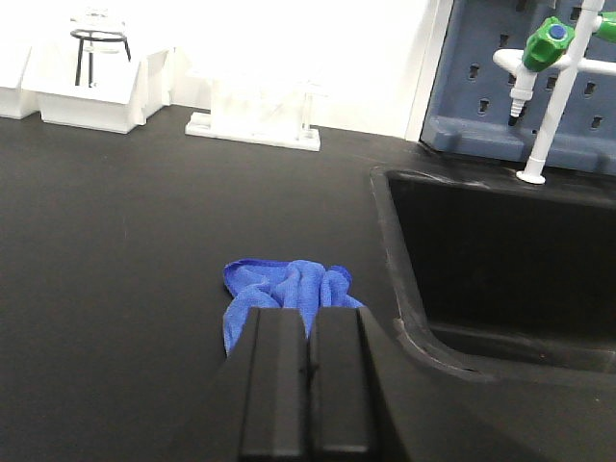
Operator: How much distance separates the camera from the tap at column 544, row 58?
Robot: 55.2 cm
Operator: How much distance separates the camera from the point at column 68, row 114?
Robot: 72.8 cm
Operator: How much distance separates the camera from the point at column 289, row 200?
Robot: 61.2 cm
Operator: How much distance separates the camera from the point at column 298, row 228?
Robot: 54.7 cm
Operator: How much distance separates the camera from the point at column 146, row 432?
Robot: 28.7 cm
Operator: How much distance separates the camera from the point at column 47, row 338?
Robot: 34.2 cm
